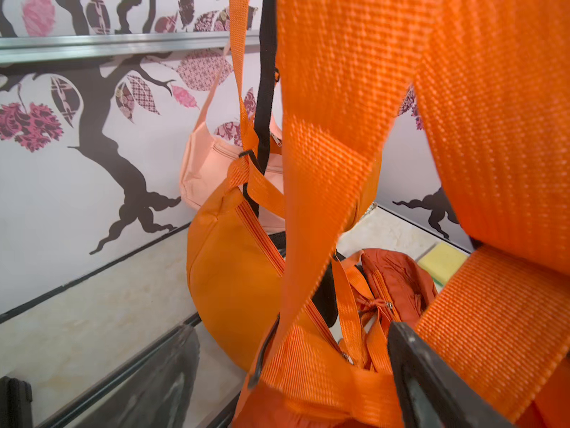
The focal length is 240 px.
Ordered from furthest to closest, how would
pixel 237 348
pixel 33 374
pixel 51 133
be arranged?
pixel 51 133
pixel 33 374
pixel 237 348

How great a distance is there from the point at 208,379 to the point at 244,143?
0.366m

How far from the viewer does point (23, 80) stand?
39.4 cm

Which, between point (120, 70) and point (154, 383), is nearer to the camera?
point (154, 383)

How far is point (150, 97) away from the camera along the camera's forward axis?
0.534 m

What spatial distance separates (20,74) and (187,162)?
31.6 cm

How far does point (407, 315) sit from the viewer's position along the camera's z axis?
0.439 metres

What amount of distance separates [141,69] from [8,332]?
53.3 centimetres

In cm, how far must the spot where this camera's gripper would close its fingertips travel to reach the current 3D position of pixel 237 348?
31.8

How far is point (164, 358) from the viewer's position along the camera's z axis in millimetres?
76

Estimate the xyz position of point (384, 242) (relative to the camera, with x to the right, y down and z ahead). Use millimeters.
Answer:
(278, 72, 660)

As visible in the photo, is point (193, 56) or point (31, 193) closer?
point (31, 193)

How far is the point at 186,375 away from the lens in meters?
0.089

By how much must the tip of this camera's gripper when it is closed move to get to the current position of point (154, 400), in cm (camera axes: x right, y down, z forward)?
(-3.9, 0.2, -2.6)

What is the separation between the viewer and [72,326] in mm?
468

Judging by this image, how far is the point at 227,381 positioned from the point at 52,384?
27.7 cm

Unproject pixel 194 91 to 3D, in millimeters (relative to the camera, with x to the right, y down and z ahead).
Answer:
(-227, -291, 598)

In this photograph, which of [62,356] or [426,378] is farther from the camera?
[62,356]

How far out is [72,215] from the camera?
0.522 m

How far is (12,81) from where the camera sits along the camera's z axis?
0.387m

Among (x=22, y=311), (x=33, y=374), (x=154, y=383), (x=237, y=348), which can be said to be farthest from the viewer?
(x=22, y=311)

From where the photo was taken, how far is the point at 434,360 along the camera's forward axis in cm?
7.3

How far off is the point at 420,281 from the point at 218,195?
0.422 meters

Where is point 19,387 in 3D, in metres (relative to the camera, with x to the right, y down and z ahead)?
(-0.404, 0.246, 0.381)

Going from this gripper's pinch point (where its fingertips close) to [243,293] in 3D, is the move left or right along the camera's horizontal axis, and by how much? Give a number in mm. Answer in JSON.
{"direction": "left", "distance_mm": 59}

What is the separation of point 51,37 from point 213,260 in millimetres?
432

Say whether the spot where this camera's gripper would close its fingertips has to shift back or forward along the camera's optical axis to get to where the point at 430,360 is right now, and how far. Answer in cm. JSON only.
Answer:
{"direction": "back", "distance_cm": 2.4}
